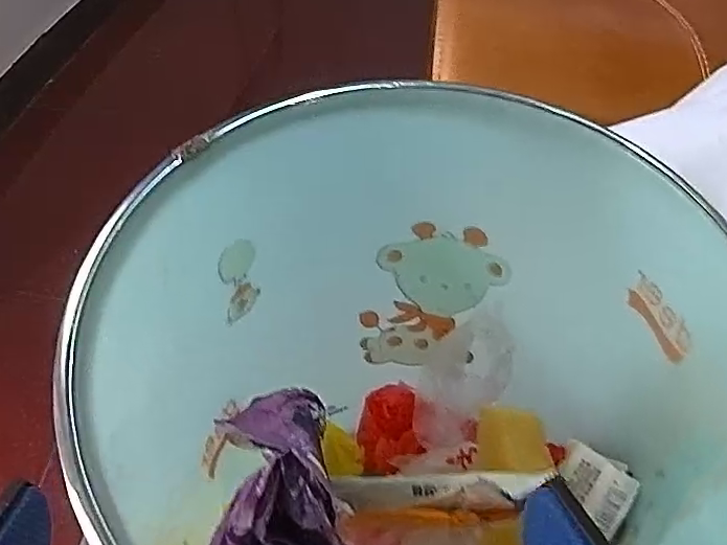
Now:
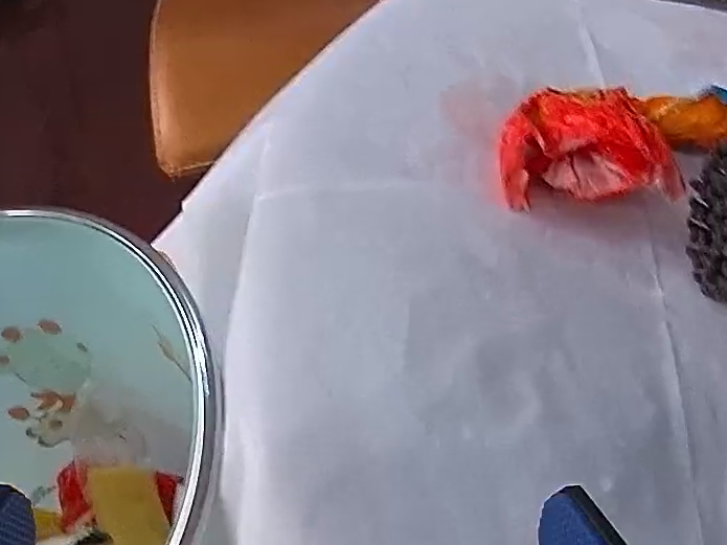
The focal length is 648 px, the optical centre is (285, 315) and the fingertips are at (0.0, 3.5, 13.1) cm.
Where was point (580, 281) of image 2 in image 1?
out of view
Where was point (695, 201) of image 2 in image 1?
out of view
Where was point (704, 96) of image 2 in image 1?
out of view
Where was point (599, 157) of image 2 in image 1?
out of view
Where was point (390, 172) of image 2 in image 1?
out of view
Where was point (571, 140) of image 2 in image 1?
out of view
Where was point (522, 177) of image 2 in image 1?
out of view
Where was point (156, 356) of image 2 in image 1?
[615, 304]
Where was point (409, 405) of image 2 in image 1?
out of view
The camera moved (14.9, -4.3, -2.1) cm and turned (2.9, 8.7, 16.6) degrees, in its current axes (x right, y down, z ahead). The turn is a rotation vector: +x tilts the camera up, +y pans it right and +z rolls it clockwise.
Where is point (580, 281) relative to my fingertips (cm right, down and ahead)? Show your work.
In image 1: out of view, so can't triangulate
Depth ~ 18.4 cm
Right of the camera ~ 9.0 cm
Down from the camera ~ -1.0 cm
Offset = (right, down, depth) - fingertips = (9.0, -1.0, 18.4) - (0.0, 3.5, 13.1) = (9.0, -4.5, 5.3) cm
Between the fingers? no
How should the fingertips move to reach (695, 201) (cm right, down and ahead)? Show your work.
In image 1: out of view, so can't triangulate
Depth ~ 18.5 cm
Right of the camera ~ 13.9 cm
Down from the camera ~ -3.9 cm
Offset = (right, down, depth) - fingertips = (13.9, -3.9, 18.5) - (0.0, 3.5, 13.1) = (13.9, -7.4, 5.4) cm
Between the fingers? no
